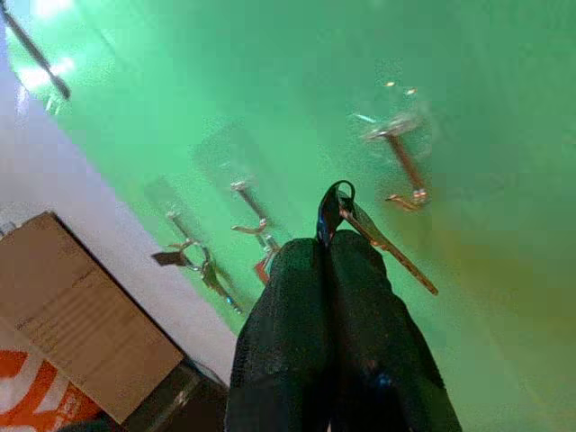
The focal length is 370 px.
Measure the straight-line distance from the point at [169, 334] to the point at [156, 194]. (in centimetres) 56.0 cm
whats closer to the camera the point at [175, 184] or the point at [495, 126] the point at [495, 126]
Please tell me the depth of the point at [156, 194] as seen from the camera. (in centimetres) 23.5 cm
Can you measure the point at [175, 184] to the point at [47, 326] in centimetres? 60.9 cm
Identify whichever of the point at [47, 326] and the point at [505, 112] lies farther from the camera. the point at [47, 326]
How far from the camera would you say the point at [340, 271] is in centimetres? 7.8 cm
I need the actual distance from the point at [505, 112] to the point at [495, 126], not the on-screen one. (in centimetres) 0.4 cm
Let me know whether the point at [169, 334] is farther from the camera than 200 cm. no
